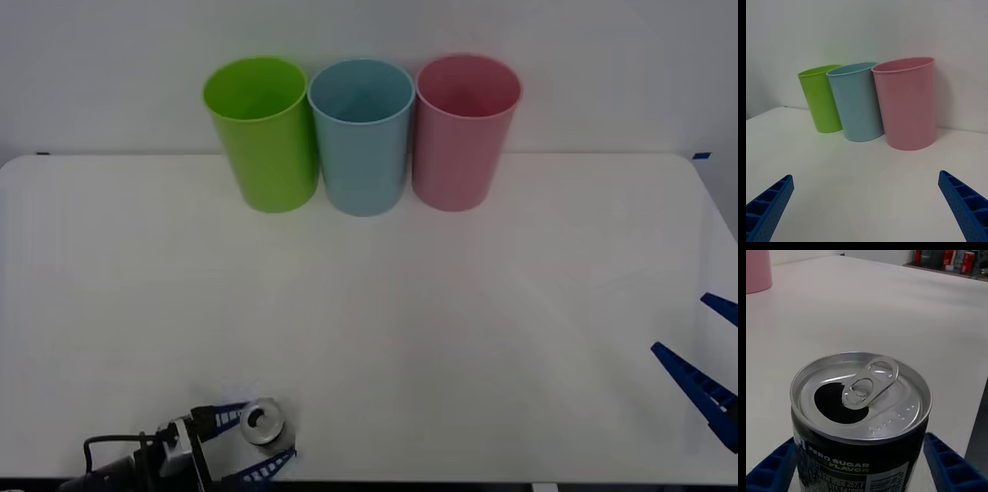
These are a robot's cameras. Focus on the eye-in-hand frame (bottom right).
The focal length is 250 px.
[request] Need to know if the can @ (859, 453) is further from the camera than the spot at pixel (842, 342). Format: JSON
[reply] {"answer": false}
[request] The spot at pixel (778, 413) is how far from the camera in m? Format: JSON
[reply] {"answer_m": 0.225}
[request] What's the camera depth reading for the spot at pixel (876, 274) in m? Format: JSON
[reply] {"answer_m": 0.715}
